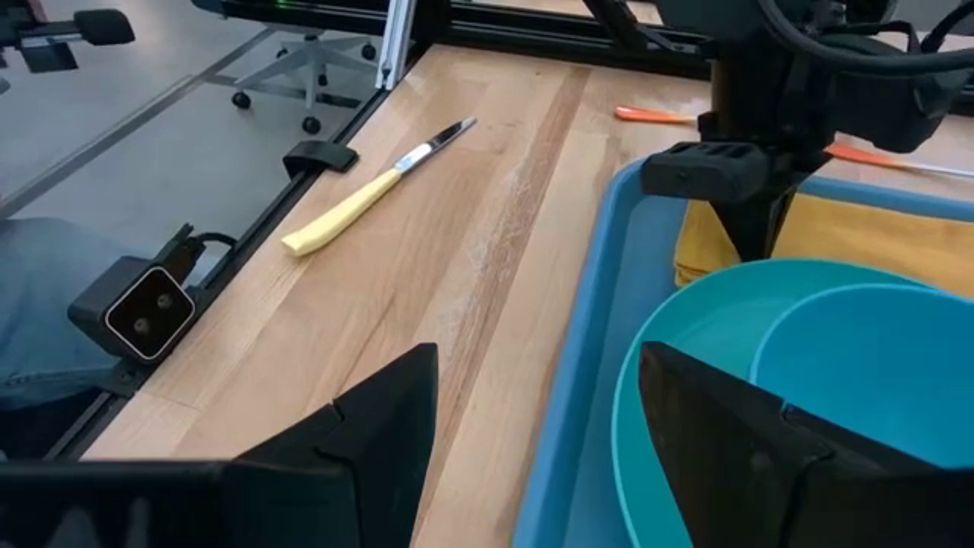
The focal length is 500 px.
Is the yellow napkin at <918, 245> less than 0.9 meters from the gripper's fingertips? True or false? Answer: true
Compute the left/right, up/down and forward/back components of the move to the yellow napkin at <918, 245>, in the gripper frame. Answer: It's 0.284 meters to the right, 0.042 meters down and 0.227 meters forward in the gripper's frame.
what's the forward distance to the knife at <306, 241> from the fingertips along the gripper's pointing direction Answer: 0.231 meters more.
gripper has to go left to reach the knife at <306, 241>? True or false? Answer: true
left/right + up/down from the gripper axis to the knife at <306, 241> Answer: The sideways and vertical offset from the gripper's axis to the knife at <306, 241> is 0.136 meters to the left and 0.040 meters down.
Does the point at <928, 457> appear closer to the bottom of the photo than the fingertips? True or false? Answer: True.
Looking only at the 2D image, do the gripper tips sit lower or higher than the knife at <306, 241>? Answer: The gripper tips are lower in the 2D image.
